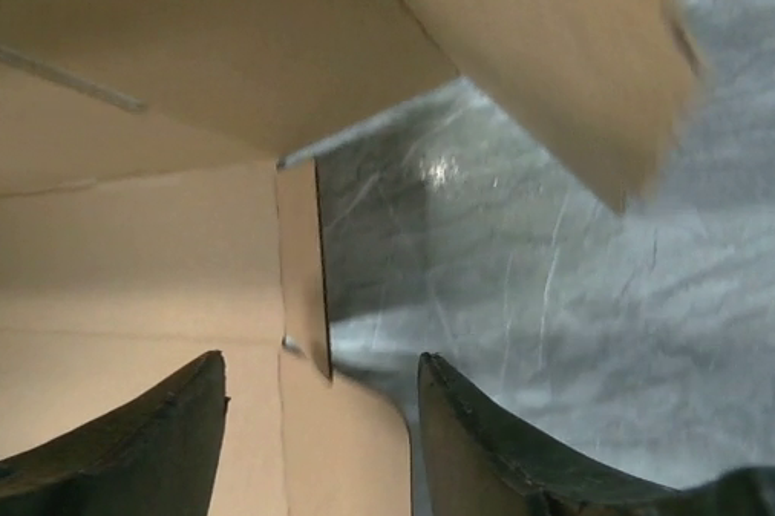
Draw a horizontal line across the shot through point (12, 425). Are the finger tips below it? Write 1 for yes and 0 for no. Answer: 0
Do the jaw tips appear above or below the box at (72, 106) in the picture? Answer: below
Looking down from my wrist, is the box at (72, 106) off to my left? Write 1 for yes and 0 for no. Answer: 1
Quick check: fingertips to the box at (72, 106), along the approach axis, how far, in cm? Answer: 4.5cm
